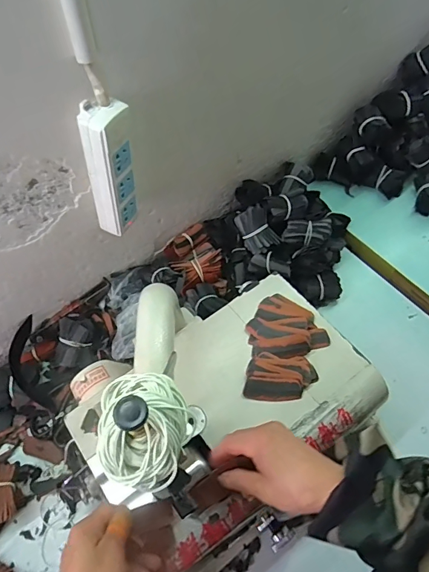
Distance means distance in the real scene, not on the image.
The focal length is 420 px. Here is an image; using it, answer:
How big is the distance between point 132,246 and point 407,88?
60.0 cm

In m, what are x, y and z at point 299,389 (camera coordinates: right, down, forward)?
(0.100, 0.122, 0.495)

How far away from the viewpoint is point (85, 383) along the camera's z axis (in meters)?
0.511

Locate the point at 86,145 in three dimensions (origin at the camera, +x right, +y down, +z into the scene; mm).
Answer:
(-138, -151, 441)

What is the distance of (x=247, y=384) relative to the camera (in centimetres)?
50.3

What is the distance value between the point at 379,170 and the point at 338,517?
0.652m

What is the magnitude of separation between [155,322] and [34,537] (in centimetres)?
36.0

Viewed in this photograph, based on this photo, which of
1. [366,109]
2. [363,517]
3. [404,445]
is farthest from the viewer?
[366,109]

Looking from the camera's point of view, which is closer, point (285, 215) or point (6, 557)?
point (6, 557)

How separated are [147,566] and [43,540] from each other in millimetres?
227

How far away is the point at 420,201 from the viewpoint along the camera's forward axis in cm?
79.4

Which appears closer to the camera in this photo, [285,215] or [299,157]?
[285,215]

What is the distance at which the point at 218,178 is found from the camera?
68.6cm

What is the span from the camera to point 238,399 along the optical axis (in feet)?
1.642

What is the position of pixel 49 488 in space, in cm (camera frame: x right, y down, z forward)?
(-23.0, 28.2, 57.8)

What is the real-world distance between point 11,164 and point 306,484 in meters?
0.424

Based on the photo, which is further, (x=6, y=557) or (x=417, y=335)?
(x=417, y=335)

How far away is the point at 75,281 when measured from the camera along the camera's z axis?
0.632 meters

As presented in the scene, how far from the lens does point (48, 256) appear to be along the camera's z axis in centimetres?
55.3

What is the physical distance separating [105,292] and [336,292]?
0.382 meters

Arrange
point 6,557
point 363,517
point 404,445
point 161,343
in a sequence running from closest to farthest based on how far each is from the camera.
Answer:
point 363,517, point 161,343, point 6,557, point 404,445

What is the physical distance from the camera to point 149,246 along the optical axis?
0.691 m

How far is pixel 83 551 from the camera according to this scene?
0.357 meters
